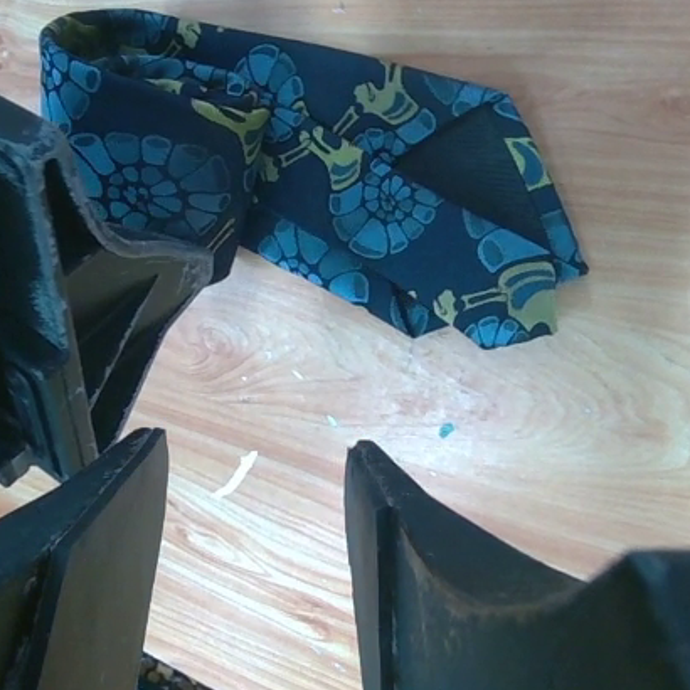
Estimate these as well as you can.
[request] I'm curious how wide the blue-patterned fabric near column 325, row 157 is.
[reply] 7.3 centimeters
